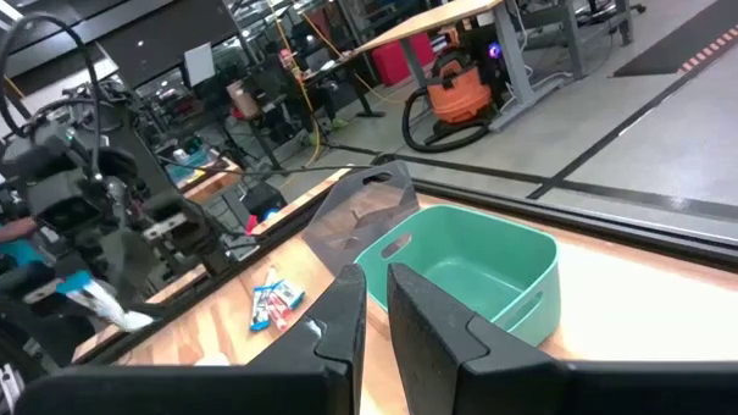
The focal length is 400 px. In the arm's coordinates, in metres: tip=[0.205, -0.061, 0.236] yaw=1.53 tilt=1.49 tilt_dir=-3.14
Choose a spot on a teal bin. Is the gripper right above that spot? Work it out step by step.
Teal bin: at (486, 256)
Going straight down, the gripper lands: below the image
Error right in the image ≈ 0.055 m
Error up in the image ≈ 0.300 m
Image right, in the arm's axes = (cos(yaw), sin(yaw)) = (cos(1.53), sin(1.53)) = (0.041, 0.999)
Image up, in the arm's axes = (-sin(yaw), cos(yaw)) = (-0.999, 0.041)
Move = error right · image right + error up · image up = 0.055 · (0.041, 0.999) + 0.300 · (-0.999, 0.041) = (-0.297, 0.067) m
Target = tip + move = (0.205, -0.061) + (-0.297, 0.067) = (-0.092, 0.006) m
Distance to move = √((-0.297)² + 0.067²) = 0.304 m
Lined up (within 0.02 m)? 0.304 ≥ 0.02, so no
